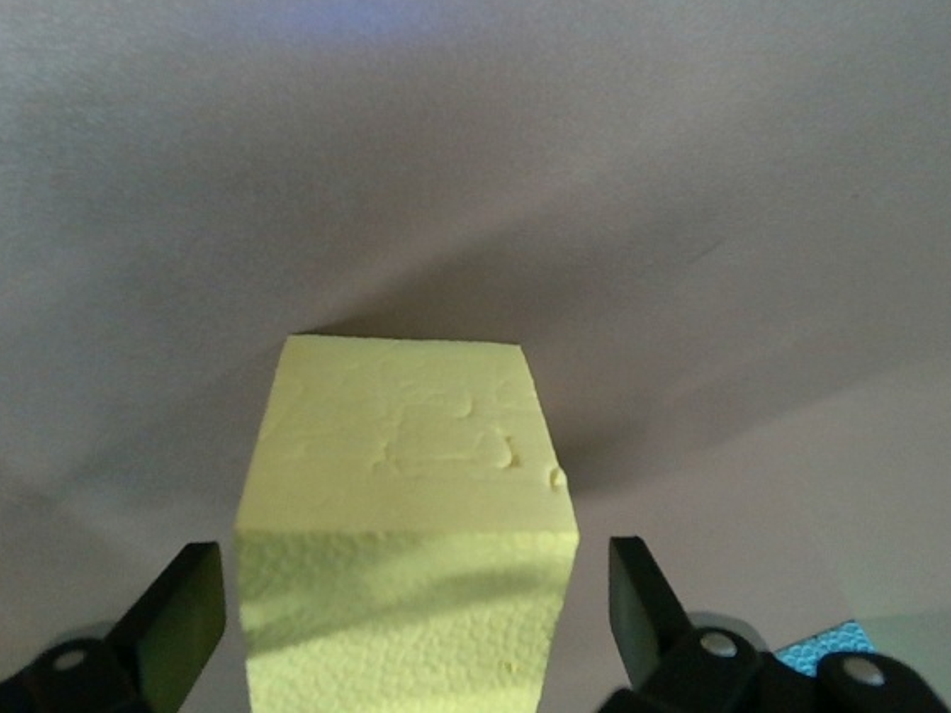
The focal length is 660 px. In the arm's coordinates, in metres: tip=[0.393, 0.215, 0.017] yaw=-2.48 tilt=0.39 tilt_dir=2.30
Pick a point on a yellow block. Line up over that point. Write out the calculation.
Yellow block: pixel (408, 460)
Going straight down, the gripper lands at: (417, 547)
Offset right in the image ~ 0.001 m
Offset up in the image ~ 0.045 m
Image right, in the arm's axes = (cos(yaw), sin(yaw)) = (cos(-2.48), sin(-2.48)) = (-0.789, -0.614)
Image up, in the arm's axes = (-sin(yaw), cos(yaw)) = (0.614, -0.789)
Move = offset right * image right + offset up * image up = 0.001 * (-0.789, -0.614) + 0.045 * (0.614, -0.789) = (0.027, -0.036) m
New position = tip + move = (0.393, 0.215) + (0.027, -0.036) = (0.420, 0.179) m
Length of the move = sqrt(0.027**2 + (-0.036)**2) = 0.045 m
Lined up before the move (within 0.02 m)? 0.045 >= 0.02, so no
